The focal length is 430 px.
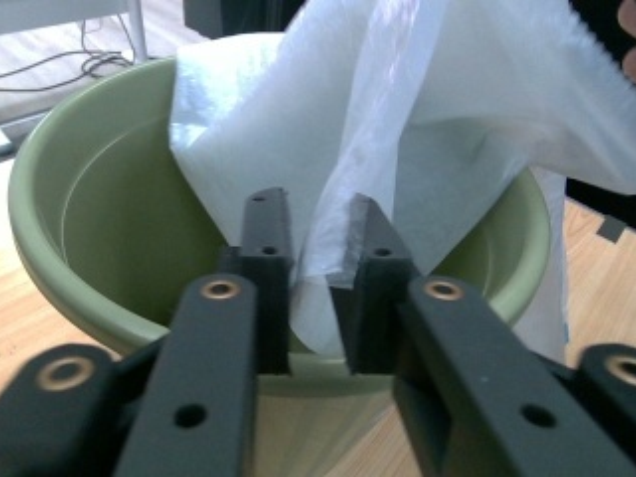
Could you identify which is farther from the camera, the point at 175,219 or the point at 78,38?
the point at 78,38

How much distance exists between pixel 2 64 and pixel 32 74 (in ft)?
0.57

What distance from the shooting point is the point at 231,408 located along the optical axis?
1.94 inches

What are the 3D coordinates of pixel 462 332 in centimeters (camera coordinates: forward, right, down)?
(6.6, 2.1, 1.4)

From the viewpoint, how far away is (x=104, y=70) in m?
1.88

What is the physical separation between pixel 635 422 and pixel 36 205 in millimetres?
169

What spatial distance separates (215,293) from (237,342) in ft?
0.05

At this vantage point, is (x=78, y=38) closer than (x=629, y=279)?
No

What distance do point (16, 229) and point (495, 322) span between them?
144 mm

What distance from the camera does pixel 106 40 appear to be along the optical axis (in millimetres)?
2076

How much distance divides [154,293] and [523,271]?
0.731ft

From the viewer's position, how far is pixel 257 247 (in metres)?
0.09

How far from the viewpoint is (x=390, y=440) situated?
30.2cm

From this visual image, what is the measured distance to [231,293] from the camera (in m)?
0.07

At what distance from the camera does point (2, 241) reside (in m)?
0.37

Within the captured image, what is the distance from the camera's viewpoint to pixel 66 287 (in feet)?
0.40

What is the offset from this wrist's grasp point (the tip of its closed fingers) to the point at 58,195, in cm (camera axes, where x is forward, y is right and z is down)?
(7.0, -10.8, -1.4)

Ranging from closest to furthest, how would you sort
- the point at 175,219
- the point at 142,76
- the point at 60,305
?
1. the point at 60,305
2. the point at 142,76
3. the point at 175,219

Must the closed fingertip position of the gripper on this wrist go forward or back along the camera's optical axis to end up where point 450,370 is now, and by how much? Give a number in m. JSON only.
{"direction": "back", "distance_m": 0.048}

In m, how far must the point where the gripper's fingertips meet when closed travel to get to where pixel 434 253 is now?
0.10

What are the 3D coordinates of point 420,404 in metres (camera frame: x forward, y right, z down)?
(0.072, 0.017, 0.027)

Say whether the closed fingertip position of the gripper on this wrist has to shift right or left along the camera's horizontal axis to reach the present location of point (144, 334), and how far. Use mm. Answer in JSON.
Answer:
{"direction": "left", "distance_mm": 41}

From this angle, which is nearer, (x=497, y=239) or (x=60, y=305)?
(x=60, y=305)

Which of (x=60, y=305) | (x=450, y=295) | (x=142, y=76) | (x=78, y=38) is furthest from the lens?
(x=78, y=38)

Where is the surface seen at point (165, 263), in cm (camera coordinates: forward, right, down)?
(28.3, -10.3, 1.7)

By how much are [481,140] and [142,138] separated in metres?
0.18

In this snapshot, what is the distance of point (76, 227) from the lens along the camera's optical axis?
191mm
